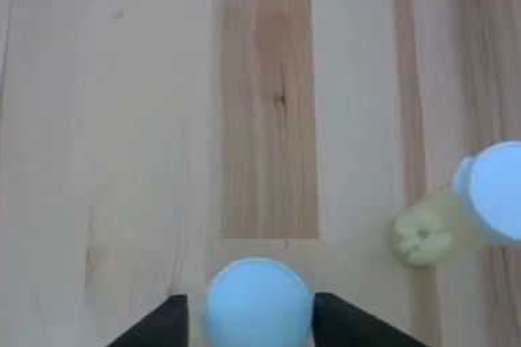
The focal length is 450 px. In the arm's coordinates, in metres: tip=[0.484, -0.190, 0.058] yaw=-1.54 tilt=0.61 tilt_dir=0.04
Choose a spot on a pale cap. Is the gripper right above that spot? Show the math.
Pale cap: at (257, 312)
Where the gripper would land: (250, 315)
Offset right in the picture ~ 0.001 m
Offset up in the picture ~ 0.000 m
Picture right, in the arm's axes = (cos(yaw), sin(yaw)) = (cos(-1.54), sin(-1.54)) = (0.031, -1.000)
Picture up, in the arm's axes = (-sin(yaw), cos(yaw)) = (1.000, 0.031)
Move = offset right * picture right + offset up * picture up = 0.001 * (0.031, -1.000) + 0.000 * (1.000, 0.031) = (0.000, -0.001) m
Target = tip + move = (0.484, -0.190) + (0.000, -0.001) = (0.484, -0.191) m
Length of the move = sqrt(0.000**2 + (-0.001)**2) = 0.001 m
Lined up (within 0.02 m)? 0.001 < 0.02, so yes
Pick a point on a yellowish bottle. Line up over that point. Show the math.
Yellowish bottle: at (492, 205)
Where the gripper would land: (250, 315)
Offset right in the picture ~ 0.063 m
Offset up in the picture ~ 0.026 m
Picture right, in the arm's axes = (cos(yaw), sin(yaw)) = (cos(-1.54), sin(-1.54)) = (0.031, -1.000)
Picture up, in the arm's axes = (-sin(yaw), cos(yaw)) = (1.000, 0.031)
Move = offset right * picture right + offset up * picture up = 0.063 * (0.031, -1.000) + 0.026 * (1.000, 0.031) = (0.028, -0.062) m
Target = tip + move = (0.484, -0.190) + (0.028, -0.062) = (0.512, -0.252) m
Length of the move = sqrt(0.028**2 + (-0.062)**2) = 0.068 m
Lined up already (within 0.02 m)? 0.068 >= 0.02, so no
